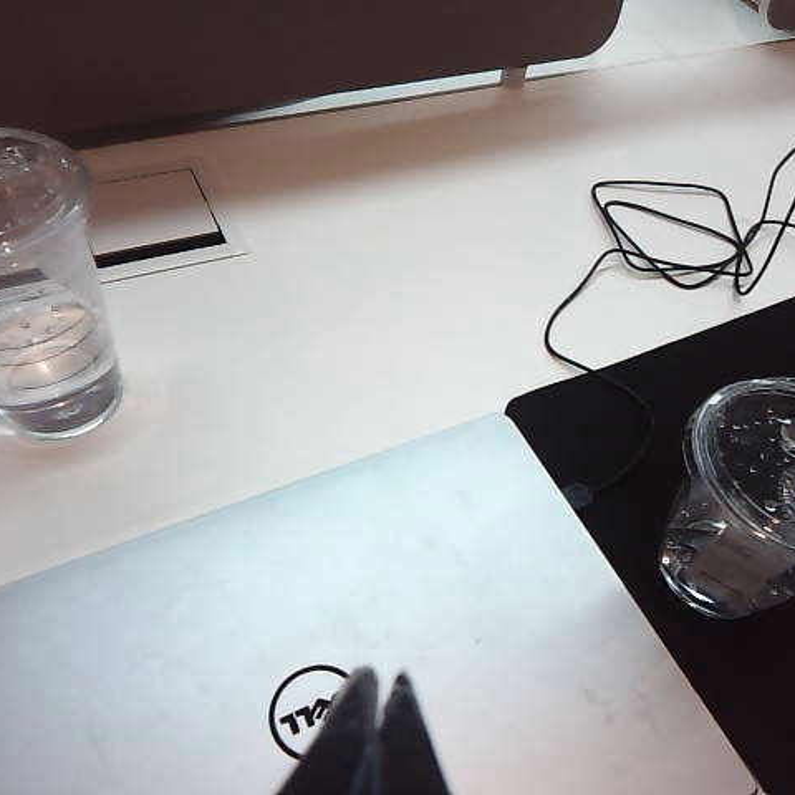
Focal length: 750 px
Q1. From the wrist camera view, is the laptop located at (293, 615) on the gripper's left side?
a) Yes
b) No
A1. a)

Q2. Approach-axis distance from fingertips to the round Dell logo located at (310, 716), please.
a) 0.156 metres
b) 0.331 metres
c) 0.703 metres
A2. a)

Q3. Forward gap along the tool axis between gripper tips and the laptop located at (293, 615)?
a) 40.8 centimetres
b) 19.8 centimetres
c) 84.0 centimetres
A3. b)

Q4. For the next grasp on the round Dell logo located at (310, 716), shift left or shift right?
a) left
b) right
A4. a)

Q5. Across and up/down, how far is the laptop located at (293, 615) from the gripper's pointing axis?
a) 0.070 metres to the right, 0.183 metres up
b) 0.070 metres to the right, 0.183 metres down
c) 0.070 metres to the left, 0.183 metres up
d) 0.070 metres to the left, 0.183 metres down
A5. d)

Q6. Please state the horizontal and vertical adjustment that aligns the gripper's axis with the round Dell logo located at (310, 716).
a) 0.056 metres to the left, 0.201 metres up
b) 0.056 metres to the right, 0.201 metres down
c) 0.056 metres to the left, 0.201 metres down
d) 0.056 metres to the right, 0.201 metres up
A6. c)

